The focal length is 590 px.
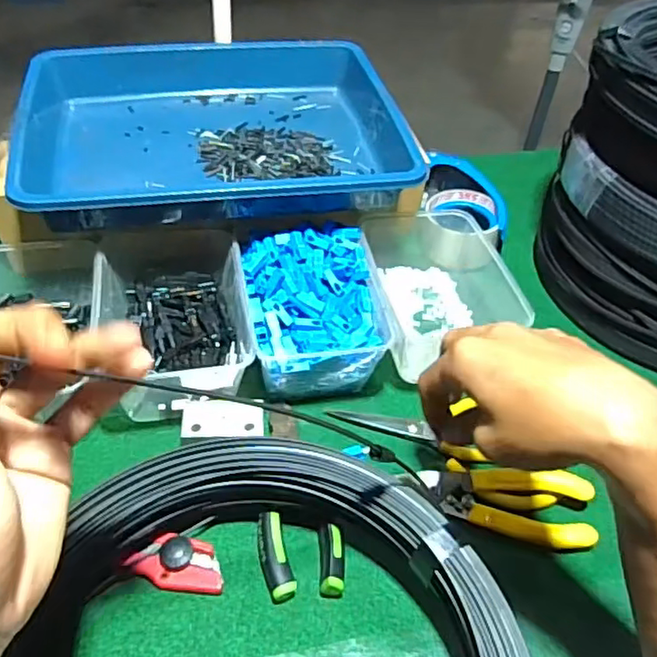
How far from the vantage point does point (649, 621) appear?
282mm

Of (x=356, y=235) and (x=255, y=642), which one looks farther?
(x=356, y=235)

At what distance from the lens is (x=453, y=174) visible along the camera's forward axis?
695 millimetres

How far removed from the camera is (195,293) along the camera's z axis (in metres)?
0.56

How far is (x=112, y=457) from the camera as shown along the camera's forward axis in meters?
0.46

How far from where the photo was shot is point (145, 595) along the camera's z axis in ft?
1.27

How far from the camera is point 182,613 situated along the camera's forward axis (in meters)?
0.38

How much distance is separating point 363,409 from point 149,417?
0.18 metres

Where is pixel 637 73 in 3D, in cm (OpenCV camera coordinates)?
(23.1, -19.0, 44.3)

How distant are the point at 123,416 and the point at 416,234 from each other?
35.4 cm

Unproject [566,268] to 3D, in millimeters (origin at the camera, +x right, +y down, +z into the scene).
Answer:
(233, -58, 583)

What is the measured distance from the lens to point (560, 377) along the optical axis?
281 mm

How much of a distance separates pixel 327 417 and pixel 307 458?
10.6 centimetres

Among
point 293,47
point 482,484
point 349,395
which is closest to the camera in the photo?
point 482,484

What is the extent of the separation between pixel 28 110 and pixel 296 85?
0.974 feet

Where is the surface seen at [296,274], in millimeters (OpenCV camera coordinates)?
(-28, -47, 517)

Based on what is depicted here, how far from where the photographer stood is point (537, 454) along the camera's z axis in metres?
0.28

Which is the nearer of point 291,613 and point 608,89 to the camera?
point 291,613

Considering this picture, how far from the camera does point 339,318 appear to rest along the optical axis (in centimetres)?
51.2

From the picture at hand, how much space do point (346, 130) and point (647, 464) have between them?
0.49 meters

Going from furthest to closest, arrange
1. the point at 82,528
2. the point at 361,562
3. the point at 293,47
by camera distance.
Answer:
the point at 293,47
the point at 361,562
the point at 82,528

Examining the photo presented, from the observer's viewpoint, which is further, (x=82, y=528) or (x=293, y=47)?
(x=293, y=47)

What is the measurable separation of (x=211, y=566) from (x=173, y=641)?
0.160 ft
